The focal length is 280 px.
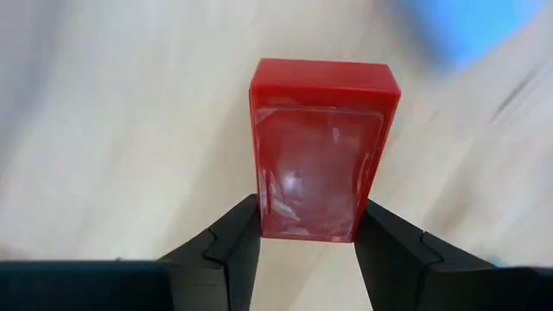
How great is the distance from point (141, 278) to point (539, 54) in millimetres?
243

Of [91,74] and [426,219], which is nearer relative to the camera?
[91,74]

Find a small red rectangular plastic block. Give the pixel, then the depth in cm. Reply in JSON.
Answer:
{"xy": [321, 147], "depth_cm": 7.3}

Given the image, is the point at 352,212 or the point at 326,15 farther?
the point at 326,15

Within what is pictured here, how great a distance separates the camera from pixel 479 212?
0.192 metres

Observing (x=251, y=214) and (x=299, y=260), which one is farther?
(x=299, y=260)

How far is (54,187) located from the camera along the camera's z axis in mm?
165

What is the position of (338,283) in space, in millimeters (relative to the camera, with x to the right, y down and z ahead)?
(41, 87, 193)

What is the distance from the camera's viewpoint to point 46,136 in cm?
16.0

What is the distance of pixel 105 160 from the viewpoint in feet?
0.541

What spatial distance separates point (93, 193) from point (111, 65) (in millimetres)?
77

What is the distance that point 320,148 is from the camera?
7.3cm

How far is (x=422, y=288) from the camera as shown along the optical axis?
0.198 ft

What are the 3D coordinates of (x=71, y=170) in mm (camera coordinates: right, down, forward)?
(-123, 7, 164)

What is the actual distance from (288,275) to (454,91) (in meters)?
0.161

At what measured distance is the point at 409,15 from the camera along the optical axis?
0.537 feet

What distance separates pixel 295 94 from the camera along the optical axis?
0.065 meters
